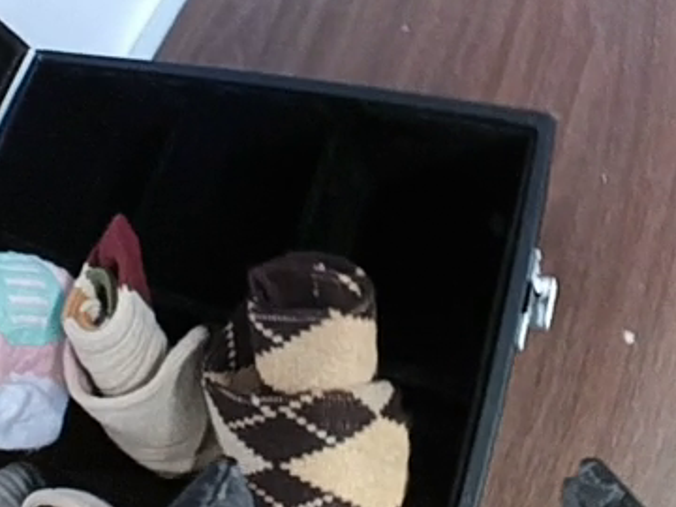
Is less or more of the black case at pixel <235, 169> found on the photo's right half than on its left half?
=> less
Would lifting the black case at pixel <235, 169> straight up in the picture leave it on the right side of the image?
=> no
